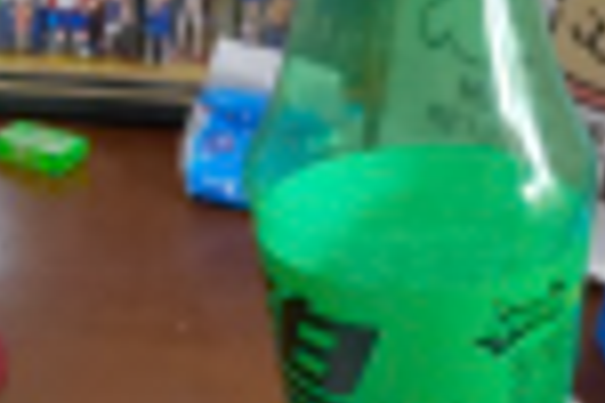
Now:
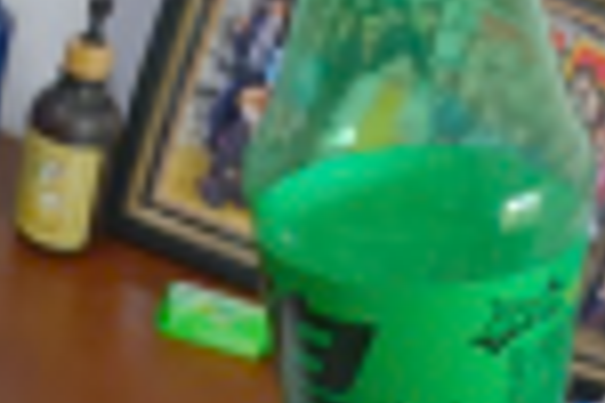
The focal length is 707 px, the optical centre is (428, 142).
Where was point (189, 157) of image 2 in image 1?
out of view
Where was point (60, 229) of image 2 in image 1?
out of view
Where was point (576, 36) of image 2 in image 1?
out of view
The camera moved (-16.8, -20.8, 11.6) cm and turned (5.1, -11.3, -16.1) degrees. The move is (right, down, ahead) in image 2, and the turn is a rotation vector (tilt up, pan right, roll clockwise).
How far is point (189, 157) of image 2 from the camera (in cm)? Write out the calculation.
Same point in image 1: out of view, so can't triangulate
Estimated depth ≈ 56.7 cm
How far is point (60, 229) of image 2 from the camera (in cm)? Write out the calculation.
Same point in image 1: out of view, so can't triangulate
Estimated depth ≈ 49.0 cm
